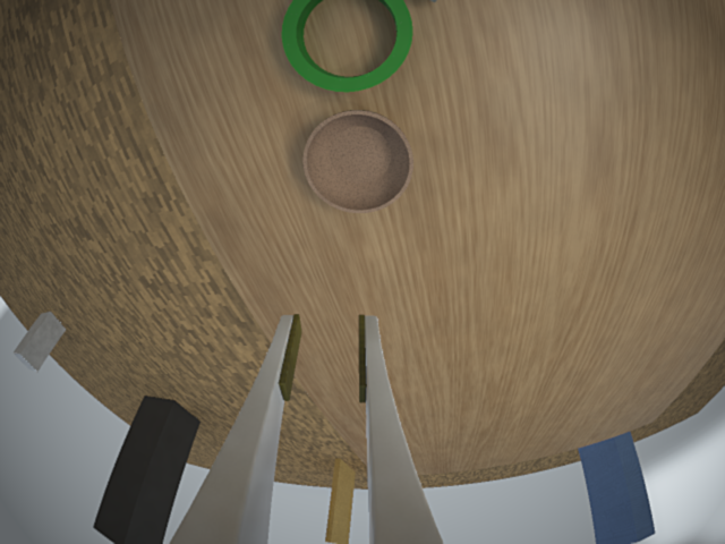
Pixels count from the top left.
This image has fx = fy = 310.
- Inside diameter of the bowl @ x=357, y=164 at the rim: 3.4 inches
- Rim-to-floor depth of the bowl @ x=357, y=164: 1.0 inches
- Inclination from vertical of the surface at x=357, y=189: 52 deg
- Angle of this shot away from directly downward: 39 deg
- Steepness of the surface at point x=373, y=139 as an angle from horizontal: 0 deg
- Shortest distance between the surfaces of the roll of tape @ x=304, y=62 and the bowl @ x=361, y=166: 0.6 inches
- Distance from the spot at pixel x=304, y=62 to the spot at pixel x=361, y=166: 4.2 inches
